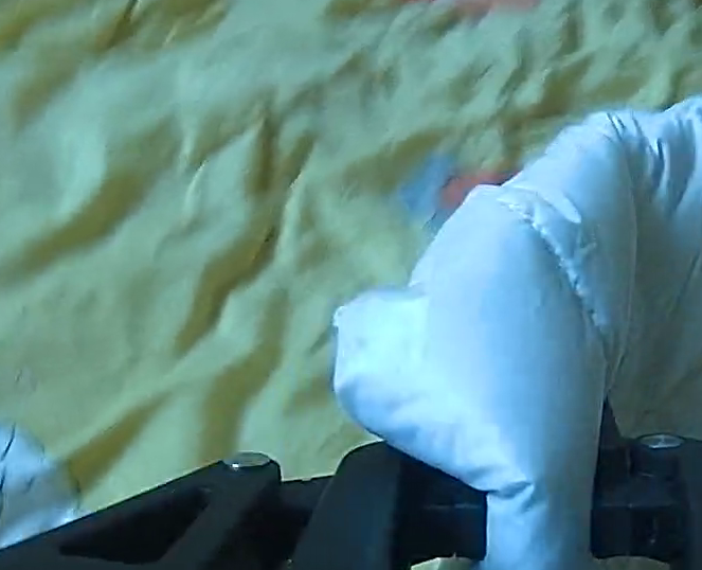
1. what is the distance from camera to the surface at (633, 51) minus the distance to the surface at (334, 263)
15.3 centimeters
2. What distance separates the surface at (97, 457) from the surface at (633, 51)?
35.8 centimeters
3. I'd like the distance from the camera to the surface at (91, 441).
19.5 centimeters
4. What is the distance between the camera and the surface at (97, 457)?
19.3 centimeters
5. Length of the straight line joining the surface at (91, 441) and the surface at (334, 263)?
10.1 centimeters
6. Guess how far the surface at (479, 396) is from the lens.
9.6 centimeters
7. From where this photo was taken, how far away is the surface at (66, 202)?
24.2 centimeters
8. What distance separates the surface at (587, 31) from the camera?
41.0 centimeters
